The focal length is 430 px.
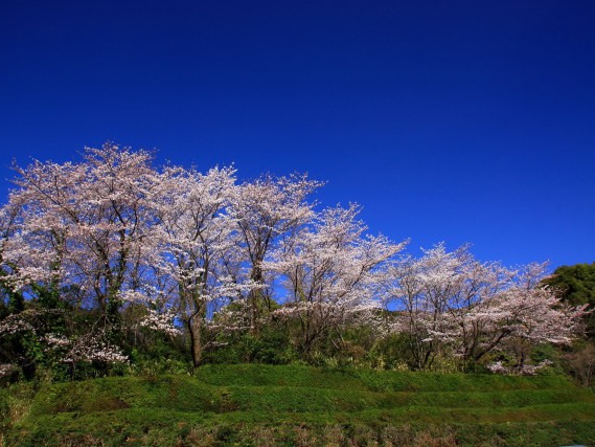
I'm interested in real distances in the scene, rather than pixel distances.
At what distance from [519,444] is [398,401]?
2.94 m

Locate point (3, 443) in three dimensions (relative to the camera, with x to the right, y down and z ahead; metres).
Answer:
(-5.52, 4.13, 7.99)

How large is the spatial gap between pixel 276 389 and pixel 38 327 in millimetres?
7748

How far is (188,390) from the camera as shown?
1002 cm

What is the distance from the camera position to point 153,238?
547 inches

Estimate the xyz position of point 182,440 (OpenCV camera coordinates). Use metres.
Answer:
(-2.17, 4.08, 8.06)

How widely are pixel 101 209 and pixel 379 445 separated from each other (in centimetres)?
1045

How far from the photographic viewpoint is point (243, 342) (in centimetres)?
1443

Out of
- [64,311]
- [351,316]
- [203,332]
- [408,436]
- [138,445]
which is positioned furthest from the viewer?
[351,316]

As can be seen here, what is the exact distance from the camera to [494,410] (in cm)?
1233

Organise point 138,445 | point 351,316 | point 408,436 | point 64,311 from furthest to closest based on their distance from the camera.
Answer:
point 351,316 > point 64,311 > point 408,436 > point 138,445

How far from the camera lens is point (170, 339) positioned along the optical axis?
14.7 metres

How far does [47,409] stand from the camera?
8844mm

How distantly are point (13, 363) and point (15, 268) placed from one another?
2881 mm

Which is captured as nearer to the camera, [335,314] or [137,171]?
[137,171]

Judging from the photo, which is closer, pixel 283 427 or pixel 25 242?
pixel 283 427

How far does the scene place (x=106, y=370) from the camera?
12.4 meters

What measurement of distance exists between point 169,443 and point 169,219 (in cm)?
860

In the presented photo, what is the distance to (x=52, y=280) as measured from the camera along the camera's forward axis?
1266cm

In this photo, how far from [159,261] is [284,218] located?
5.17 metres

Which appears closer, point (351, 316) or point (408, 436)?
point (408, 436)

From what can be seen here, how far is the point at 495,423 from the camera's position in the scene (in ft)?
36.5

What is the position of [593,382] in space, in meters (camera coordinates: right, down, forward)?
(17.72, 9.52, 25.93)
